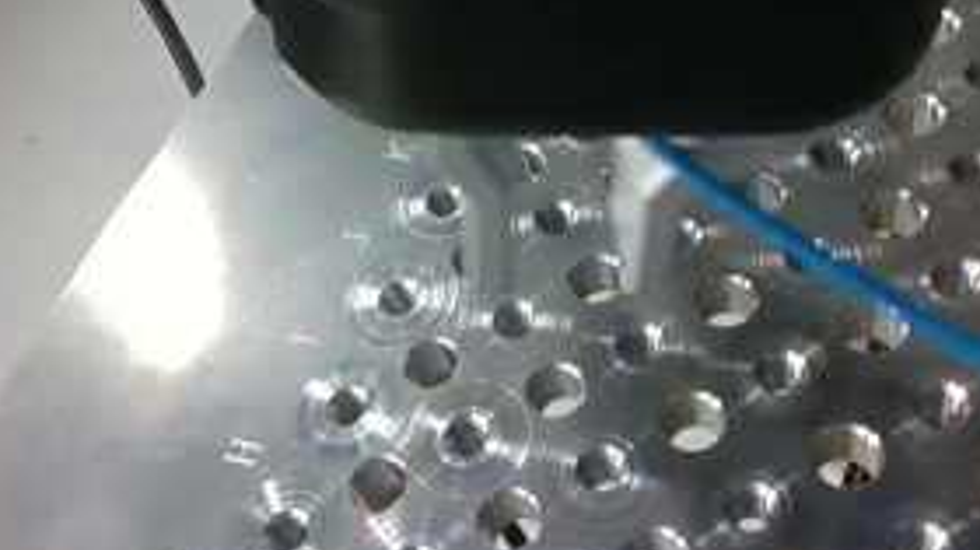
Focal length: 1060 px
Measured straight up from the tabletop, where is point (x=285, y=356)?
0.0 cm.
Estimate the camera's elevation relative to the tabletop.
13.5 cm.
